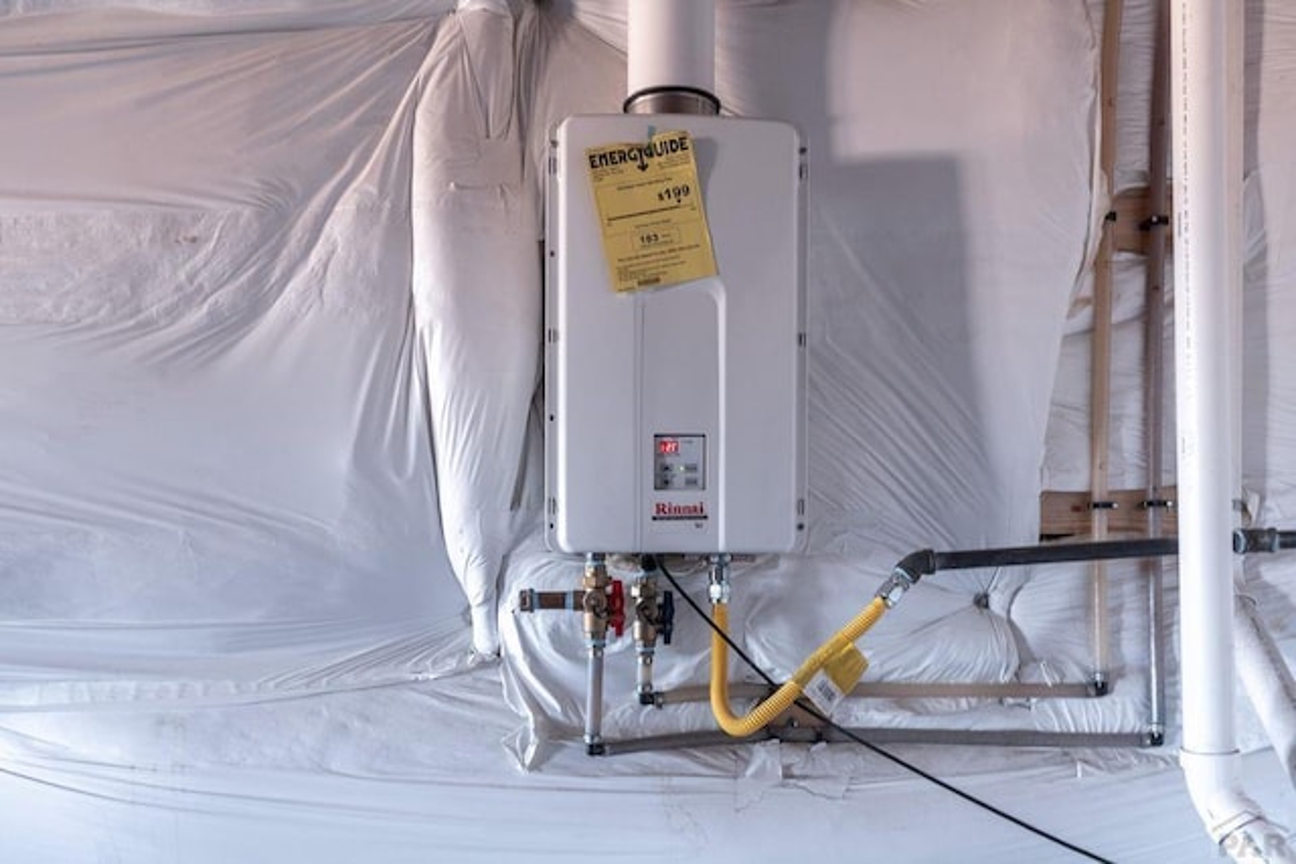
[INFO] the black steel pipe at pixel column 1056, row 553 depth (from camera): 1.49 m.
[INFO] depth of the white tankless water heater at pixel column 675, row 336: 1.42 m.
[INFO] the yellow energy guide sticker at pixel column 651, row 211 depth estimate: 1.41 m.
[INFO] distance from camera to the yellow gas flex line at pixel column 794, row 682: 1.45 m.
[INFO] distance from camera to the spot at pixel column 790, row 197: 1.44 m.
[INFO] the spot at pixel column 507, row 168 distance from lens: 1.55 m.
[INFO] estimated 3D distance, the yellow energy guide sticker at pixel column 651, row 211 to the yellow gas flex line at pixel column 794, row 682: 0.68 m.
